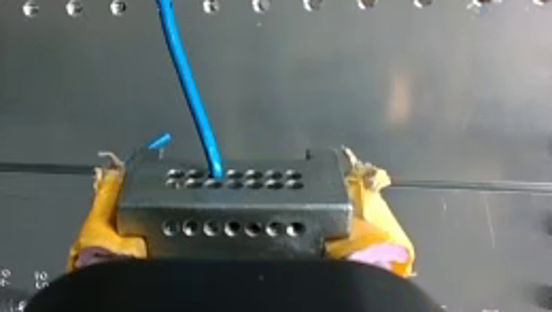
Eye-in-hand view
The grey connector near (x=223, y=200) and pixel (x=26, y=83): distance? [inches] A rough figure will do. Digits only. 8
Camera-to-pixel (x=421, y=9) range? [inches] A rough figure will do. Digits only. 10
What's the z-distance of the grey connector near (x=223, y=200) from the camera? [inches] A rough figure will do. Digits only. 5
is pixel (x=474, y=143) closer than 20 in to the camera Yes.
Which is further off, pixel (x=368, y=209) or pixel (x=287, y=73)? pixel (x=287, y=73)
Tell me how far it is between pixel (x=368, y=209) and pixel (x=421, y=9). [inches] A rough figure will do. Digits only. 6
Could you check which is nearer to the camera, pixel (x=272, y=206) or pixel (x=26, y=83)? pixel (x=272, y=206)
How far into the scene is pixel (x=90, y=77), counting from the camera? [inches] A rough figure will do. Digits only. 11
